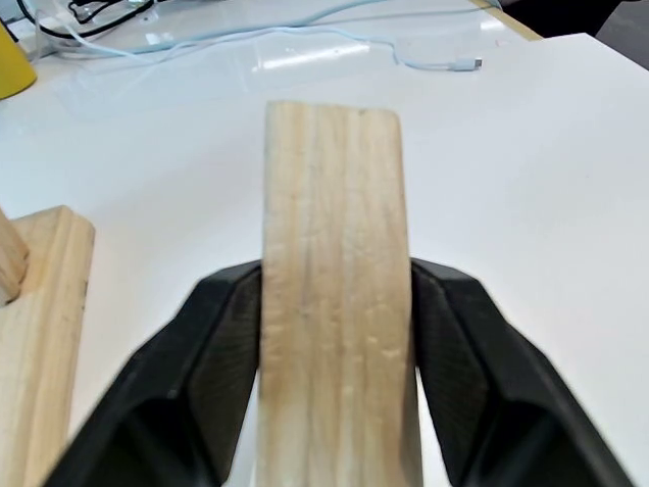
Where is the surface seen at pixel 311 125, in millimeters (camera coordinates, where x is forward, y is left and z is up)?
(96, 4, 36)

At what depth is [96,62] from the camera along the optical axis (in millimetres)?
393

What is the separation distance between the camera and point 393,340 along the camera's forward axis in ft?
0.26

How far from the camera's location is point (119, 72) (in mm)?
368

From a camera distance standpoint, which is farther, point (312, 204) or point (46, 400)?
point (46, 400)

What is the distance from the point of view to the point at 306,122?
9.7 cm

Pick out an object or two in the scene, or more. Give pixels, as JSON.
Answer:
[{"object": "cable", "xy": [464, 64]}]

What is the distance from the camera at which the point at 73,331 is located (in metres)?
0.17

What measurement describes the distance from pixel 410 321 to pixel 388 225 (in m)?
0.03

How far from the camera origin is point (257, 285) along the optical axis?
8.1cm

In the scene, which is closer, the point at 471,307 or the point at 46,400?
the point at 471,307

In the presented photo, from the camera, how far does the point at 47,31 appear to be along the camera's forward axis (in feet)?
1.41

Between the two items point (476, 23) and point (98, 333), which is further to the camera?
point (476, 23)

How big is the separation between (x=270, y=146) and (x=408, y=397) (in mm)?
79

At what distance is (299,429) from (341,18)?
470 mm

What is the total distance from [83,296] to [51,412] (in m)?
0.07

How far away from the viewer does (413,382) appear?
0.08 m

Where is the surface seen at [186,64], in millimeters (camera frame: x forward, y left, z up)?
(365, 157, 203)
